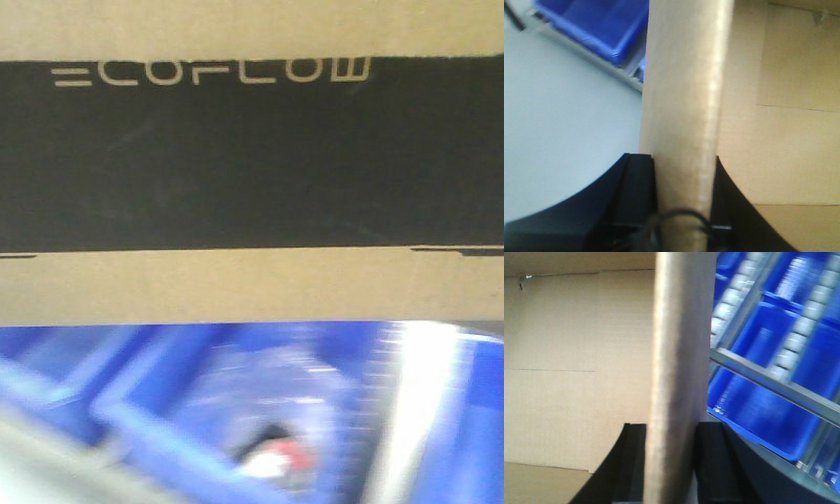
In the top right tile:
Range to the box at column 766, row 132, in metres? 0.331 m
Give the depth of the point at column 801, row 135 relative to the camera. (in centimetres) 34.2 cm
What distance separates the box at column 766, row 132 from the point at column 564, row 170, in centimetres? 93.2 cm
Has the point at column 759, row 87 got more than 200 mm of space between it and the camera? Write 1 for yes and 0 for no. 1
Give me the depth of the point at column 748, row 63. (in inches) 12.9 in
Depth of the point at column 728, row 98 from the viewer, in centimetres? 32.5 cm
